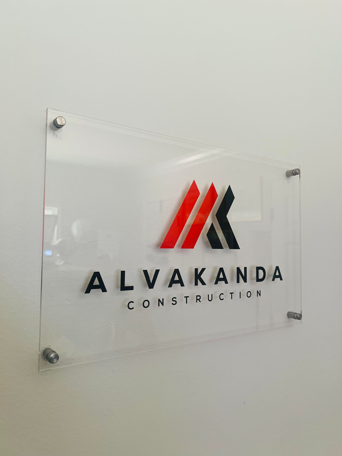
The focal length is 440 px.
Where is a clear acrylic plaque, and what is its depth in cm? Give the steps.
Position in the image: (165, 235)
Endpoints: (44, 238), (300, 247)
Size in the image = √((300 - 44)² + (247 - 238)²) = 256 px
Real size ≈ 44.5 cm
Depth = focal length · real size / size in the image = 440 · 44.5 / 256 = 76.5 cm
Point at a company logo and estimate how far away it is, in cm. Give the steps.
Position in the image: (202, 220)
Endpoints: (160, 247), (233, 200)
Size in the image = √((233 - 160)² + (247 - 200)²) = 87 px
Real size ≈ 16.0 cm
Depth = focal length · real size / size in the image = 440 · 16.0 / 87 = 80.9 cm
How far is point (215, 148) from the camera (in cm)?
85.7
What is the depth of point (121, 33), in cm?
77.1
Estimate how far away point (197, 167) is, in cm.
83.1
